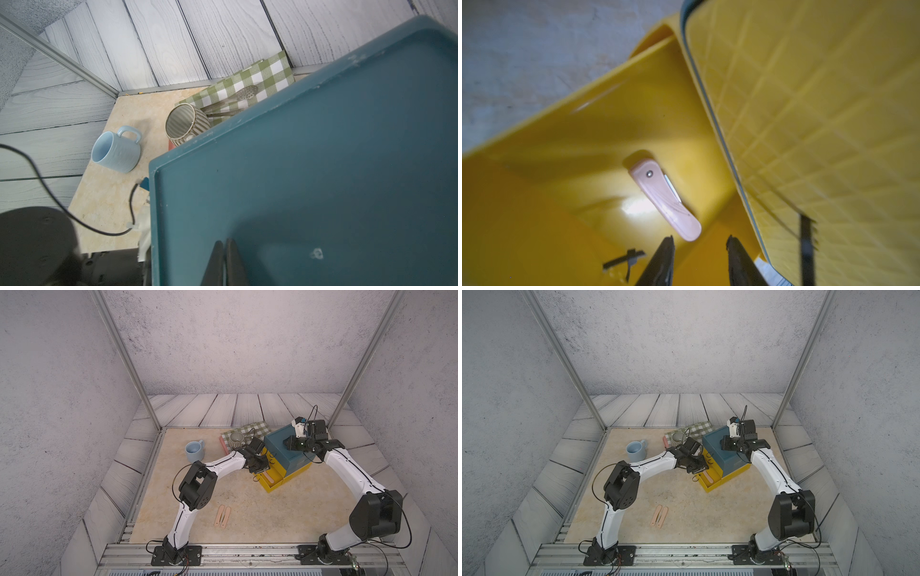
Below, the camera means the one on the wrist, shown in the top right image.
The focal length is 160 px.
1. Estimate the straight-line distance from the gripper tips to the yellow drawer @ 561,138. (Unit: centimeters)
10.2
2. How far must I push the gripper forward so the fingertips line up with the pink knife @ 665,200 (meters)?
0.043
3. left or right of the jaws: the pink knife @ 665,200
left
